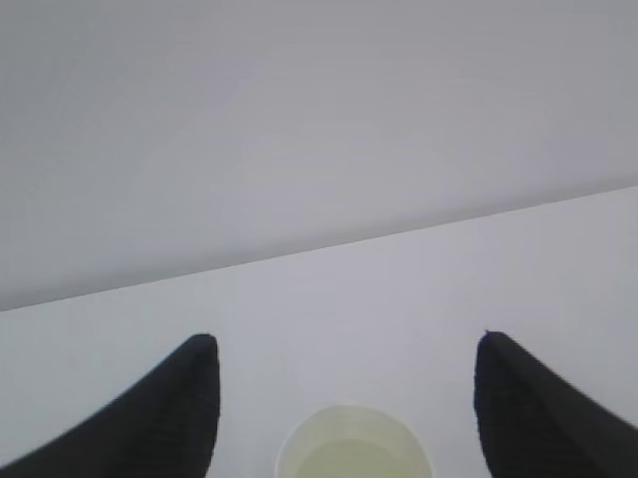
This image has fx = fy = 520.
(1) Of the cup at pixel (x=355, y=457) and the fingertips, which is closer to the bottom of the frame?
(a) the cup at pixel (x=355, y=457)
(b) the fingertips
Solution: (a)
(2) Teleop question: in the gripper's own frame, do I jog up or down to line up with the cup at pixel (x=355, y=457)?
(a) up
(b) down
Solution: (b)
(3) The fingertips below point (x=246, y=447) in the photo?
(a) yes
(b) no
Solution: (b)
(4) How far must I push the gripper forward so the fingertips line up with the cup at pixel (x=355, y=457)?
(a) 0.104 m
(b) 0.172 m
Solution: (a)
